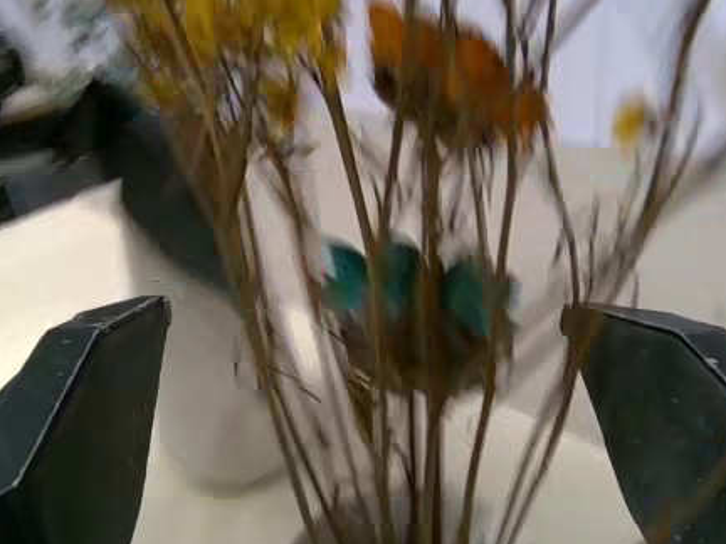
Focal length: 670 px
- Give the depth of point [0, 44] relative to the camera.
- 128 mm.
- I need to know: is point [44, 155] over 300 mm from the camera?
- No.
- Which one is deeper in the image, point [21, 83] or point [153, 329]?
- Point [21, 83].
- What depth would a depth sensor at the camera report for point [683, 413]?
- 79 mm.
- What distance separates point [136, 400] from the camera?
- 85 mm.
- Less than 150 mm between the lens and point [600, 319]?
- Yes.
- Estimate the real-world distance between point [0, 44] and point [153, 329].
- 76 mm.
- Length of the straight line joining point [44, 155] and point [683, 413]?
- 139 mm.
